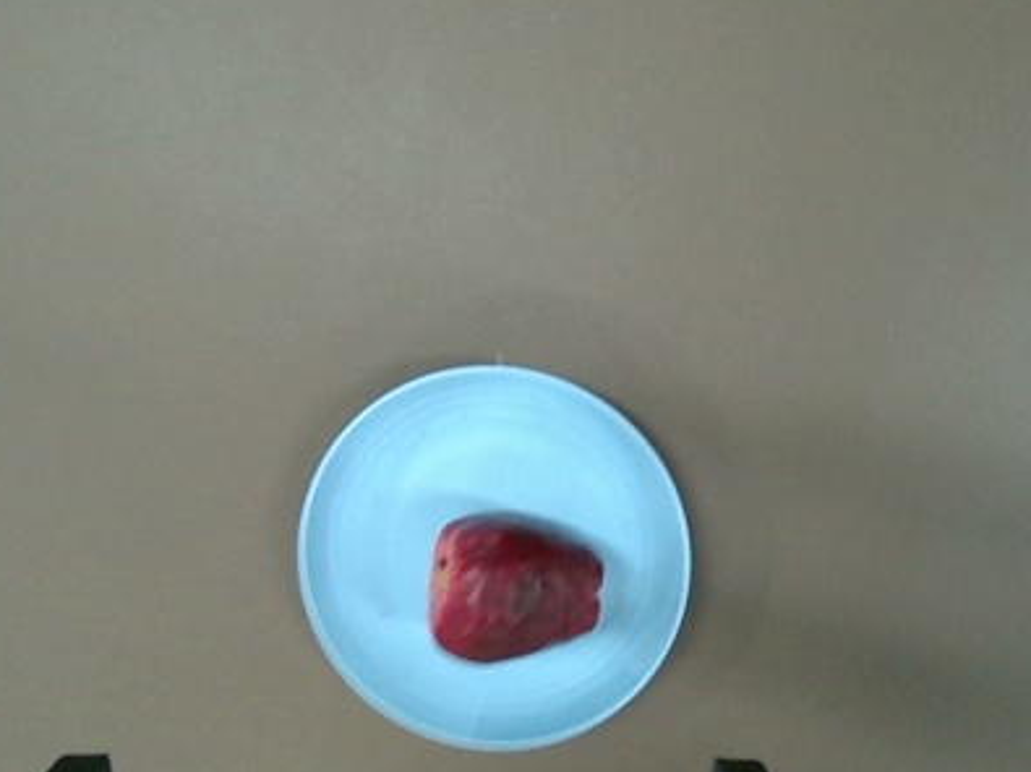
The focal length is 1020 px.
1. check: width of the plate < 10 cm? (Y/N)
N
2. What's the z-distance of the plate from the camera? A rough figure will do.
53 cm
